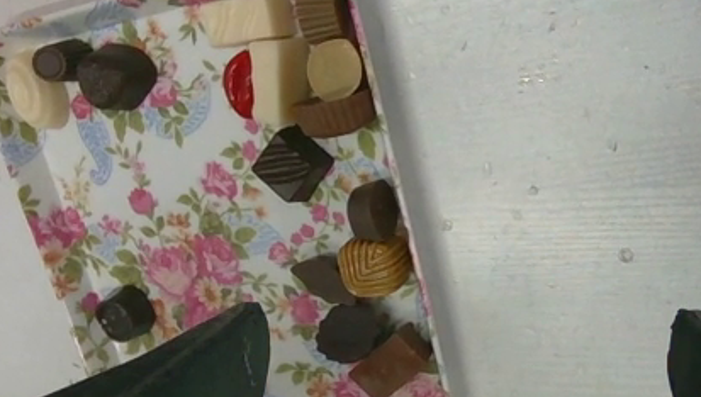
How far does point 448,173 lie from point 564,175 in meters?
0.05

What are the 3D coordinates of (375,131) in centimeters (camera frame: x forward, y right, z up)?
(32.1, 1.2, 2.9)

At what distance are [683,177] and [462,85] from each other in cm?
9.5

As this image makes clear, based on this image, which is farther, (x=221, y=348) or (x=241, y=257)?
(x=241, y=257)

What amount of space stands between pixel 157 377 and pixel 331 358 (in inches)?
9.33

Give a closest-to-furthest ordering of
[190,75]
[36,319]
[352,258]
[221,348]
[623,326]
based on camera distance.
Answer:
[221,348], [623,326], [352,258], [190,75], [36,319]

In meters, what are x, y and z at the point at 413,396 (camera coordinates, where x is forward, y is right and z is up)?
(0.354, 0.031, -0.096)

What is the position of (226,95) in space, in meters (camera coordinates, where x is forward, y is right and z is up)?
(0.341, -0.053, 0.045)

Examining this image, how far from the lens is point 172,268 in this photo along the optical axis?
0.40m

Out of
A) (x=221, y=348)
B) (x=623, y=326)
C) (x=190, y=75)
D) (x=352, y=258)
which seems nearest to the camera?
(x=221, y=348)

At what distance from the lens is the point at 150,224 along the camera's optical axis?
39.4cm

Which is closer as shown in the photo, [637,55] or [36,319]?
[637,55]

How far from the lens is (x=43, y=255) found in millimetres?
417

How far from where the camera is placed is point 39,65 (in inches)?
14.69

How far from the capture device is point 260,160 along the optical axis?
333 mm

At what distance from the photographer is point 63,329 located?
1.492ft

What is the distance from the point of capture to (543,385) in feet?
1.06

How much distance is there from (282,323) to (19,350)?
196mm

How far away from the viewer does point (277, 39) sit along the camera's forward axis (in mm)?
311

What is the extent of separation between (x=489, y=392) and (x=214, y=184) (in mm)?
163

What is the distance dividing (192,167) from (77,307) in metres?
0.12

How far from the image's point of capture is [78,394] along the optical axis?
10.1 centimetres

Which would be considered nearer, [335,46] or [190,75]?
[335,46]
